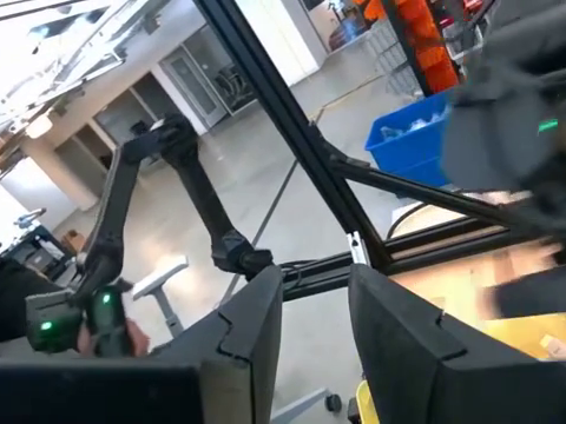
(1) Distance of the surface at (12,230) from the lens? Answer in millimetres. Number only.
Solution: 4890
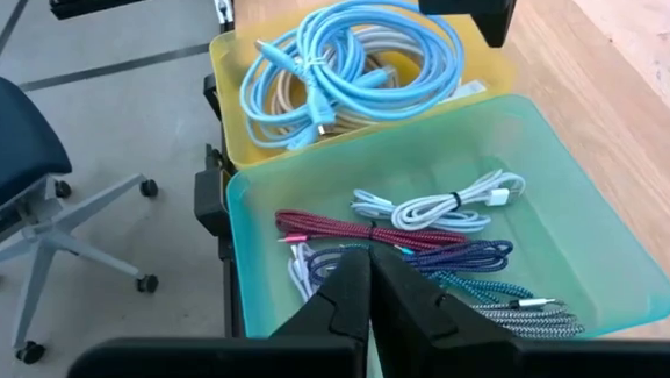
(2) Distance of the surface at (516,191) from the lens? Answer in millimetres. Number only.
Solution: 325
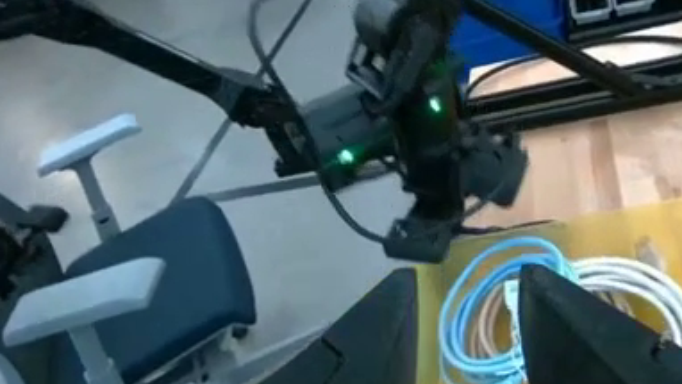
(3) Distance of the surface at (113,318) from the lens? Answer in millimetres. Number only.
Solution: 1270
